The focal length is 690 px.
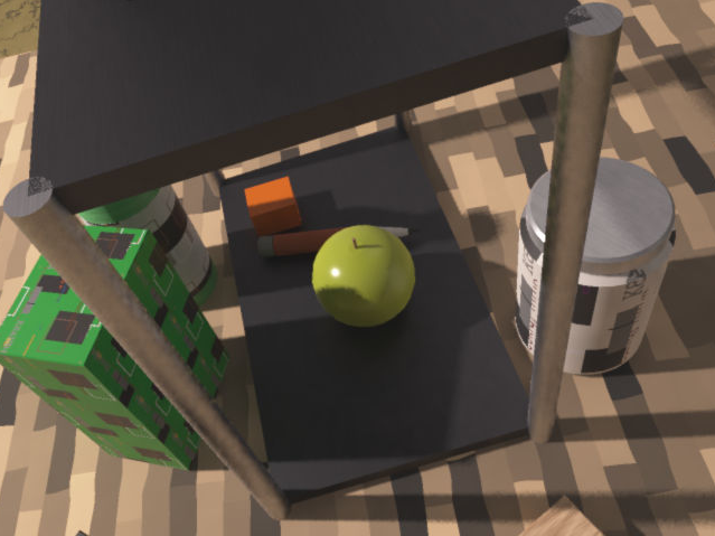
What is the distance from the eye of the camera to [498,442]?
469mm

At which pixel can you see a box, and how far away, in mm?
(97, 365), 372 mm

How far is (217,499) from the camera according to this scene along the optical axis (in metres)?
0.476

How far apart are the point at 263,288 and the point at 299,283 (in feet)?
0.099

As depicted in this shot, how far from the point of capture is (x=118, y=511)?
48.2 centimetres

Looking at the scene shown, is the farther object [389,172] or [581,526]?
[389,172]

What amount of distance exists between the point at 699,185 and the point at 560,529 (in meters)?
0.314

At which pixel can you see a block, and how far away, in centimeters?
[272, 207], 57.4 centimeters

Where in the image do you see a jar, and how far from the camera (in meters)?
[608, 266], 0.387 meters

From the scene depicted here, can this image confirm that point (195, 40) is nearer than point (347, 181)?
Yes

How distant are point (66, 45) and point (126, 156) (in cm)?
7.7

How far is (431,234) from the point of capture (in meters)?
0.566

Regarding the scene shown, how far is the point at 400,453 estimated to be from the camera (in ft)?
1.517

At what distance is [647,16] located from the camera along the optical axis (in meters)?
0.700

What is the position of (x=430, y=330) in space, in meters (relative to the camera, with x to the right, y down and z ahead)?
(0.054, 0.047, 0.514)

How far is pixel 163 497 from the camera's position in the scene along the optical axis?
1.584ft

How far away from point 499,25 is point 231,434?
0.241 m

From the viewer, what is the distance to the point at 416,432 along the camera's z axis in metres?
0.469

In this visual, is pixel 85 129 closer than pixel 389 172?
Yes

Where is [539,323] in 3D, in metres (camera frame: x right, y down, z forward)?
(0.092, 0.028, 0.352)
